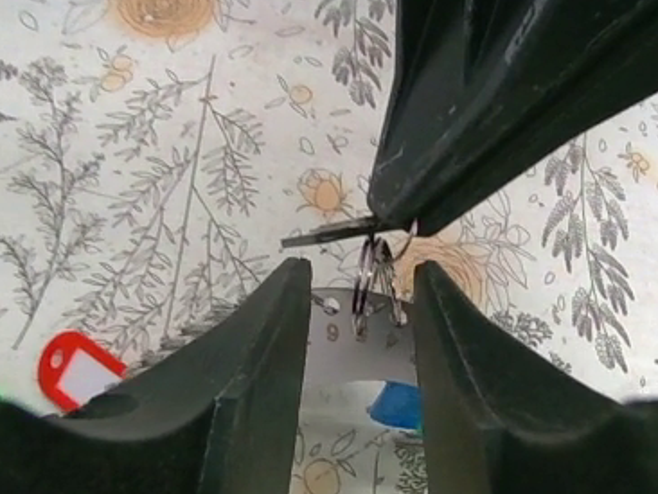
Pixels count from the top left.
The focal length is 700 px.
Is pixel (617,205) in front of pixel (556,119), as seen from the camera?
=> no
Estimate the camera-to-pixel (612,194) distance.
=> 11.0 inches
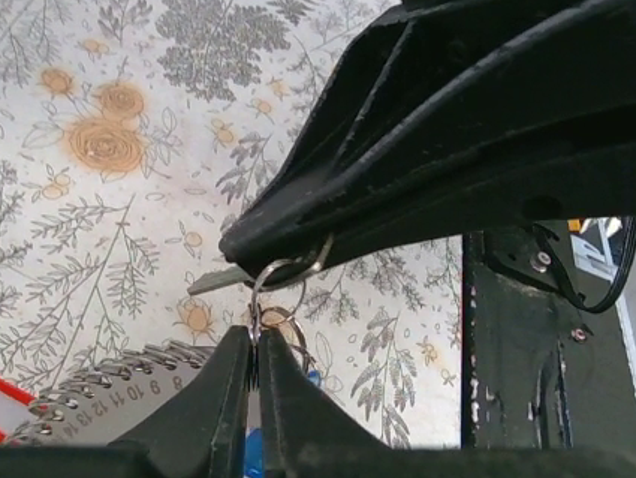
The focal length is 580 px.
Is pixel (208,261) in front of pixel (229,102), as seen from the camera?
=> yes
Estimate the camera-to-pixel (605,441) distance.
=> 13.4 inches
